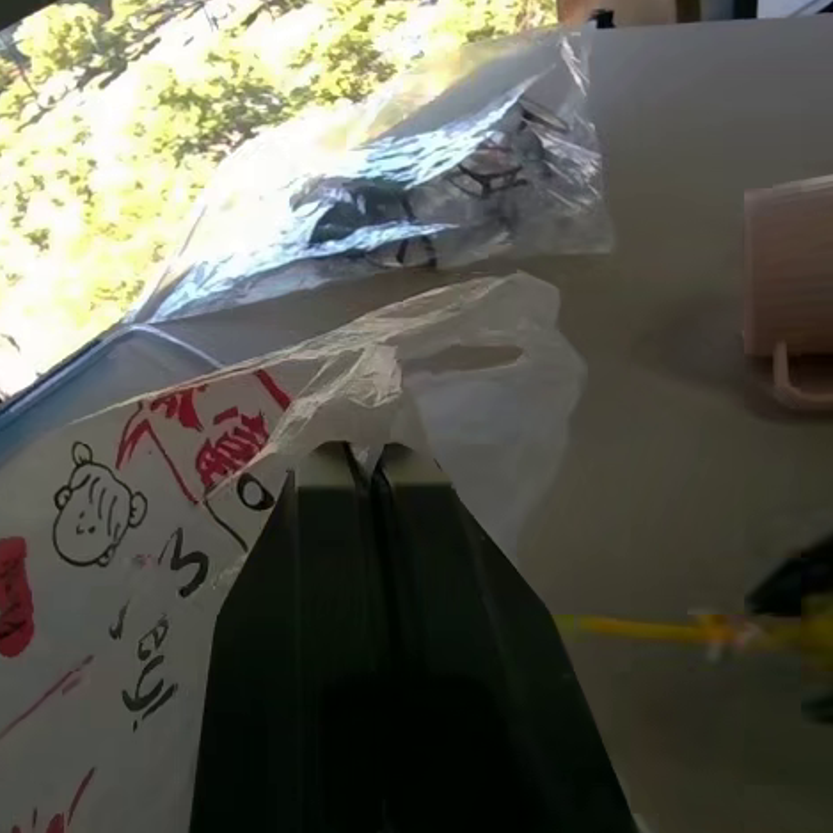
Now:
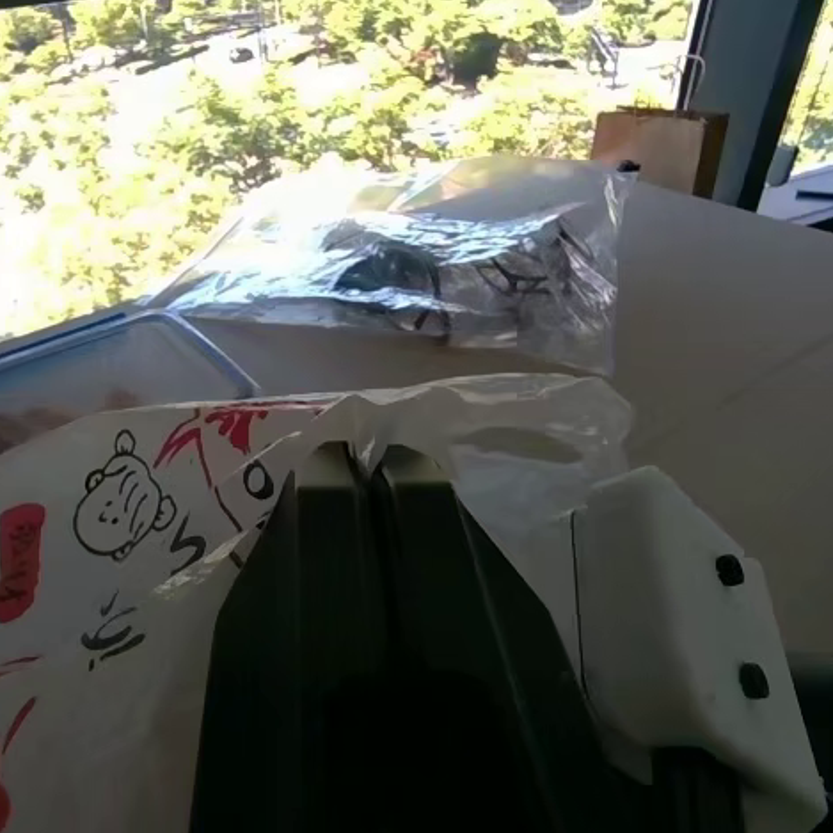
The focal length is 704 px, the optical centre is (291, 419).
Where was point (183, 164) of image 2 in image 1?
[171, 162]
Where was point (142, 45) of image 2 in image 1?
[97, 59]
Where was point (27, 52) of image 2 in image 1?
out of view
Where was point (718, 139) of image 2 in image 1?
out of view
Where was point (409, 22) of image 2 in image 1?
out of view
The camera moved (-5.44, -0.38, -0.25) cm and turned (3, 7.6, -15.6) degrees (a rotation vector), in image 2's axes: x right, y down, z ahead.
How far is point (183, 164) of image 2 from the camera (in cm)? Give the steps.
Same point in image 1: (171, 162)
Lens distortion: small
Without the rotation = (171, 162) rotated by (-3, -7.6, 15.6) degrees = (147, 161)
Parallax in x = 147 − 183 = -36 px
Pixels from centre = 147 − 291 = -144 px
Depth = (focal length × move right − pixels from centre × move ahead) ÷ parallax = (704 × (-5.44) − (-144) × (-0.25)) ÷ (-36) = (-3829.76 − 36) ÷ (-36) = -3865.76 ÷ (-36) = 107.4 cm
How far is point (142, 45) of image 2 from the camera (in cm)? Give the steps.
Same point in image 1: (97, 59)
Lens distortion: small
Without the rotation = (97, 59) rotated by (-3, -7.6, 15.6) degrees = (103, 40)
Parallax in x = 103 − 142 = -39 px
Pixels from centre = 103 − 291 = -188 px
Depth = (focal length × move right − pixels from centre × move ahead) ÷ parallax = (704 × (-5.44) − (-188) × (-0.25)) ÷ (-39) = (-3829.76 − 47) ÷ (-39) = -3876.76 ÷ (-39) = 99.4 cm
